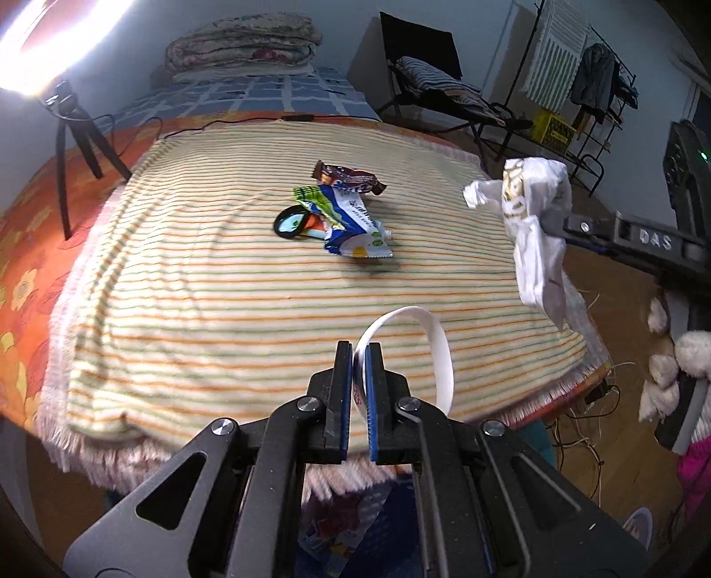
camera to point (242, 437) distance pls 64 mm.
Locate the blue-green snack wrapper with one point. (351, 218)
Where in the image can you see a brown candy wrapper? (351, 177)
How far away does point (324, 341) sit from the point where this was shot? 193 mm.
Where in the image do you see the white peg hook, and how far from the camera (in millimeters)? Not in the image.
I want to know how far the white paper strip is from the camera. 144 mm.
